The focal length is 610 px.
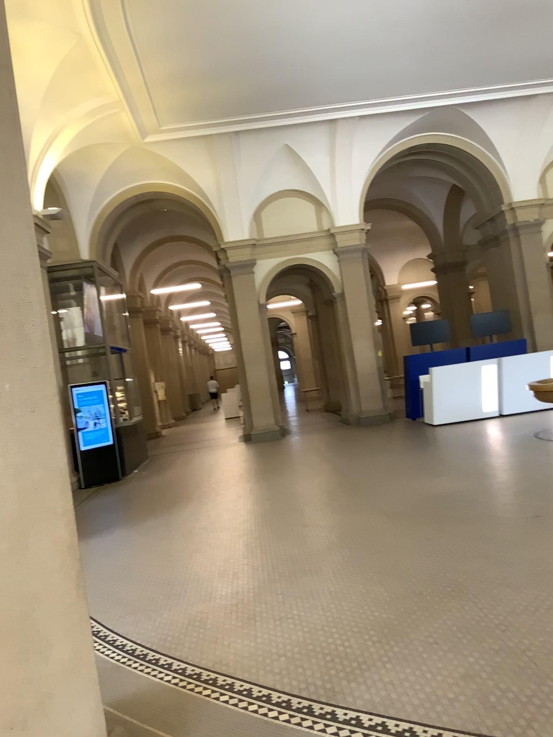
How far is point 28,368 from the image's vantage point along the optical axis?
2057 millimetres

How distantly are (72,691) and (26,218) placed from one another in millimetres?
1613

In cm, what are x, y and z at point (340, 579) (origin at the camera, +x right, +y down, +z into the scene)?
(43, 147, 425)

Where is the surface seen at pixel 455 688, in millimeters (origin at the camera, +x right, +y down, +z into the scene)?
(788, 1429, 2730)

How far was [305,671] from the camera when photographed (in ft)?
10.1

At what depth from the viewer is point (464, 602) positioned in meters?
3.61

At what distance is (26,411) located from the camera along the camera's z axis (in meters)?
2.03

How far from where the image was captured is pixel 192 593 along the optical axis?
4395 mm

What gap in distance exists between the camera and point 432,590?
384cm

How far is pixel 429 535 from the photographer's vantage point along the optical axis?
190 inches

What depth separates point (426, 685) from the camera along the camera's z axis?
9.14 feet

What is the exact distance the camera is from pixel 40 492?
205cm

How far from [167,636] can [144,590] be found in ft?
3.09

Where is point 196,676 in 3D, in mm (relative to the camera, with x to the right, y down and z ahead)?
(-424, 1609, 3188)

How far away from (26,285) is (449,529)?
3.91 m
